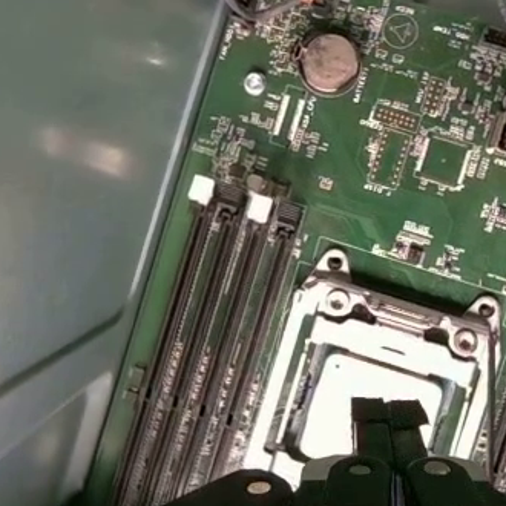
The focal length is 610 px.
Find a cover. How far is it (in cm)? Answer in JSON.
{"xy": [381, 318], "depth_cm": 21.0}
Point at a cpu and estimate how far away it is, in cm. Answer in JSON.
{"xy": [330, 387], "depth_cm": 20.9}
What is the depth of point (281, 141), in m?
0.22
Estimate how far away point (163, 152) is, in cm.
20.4
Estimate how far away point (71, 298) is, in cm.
16.5
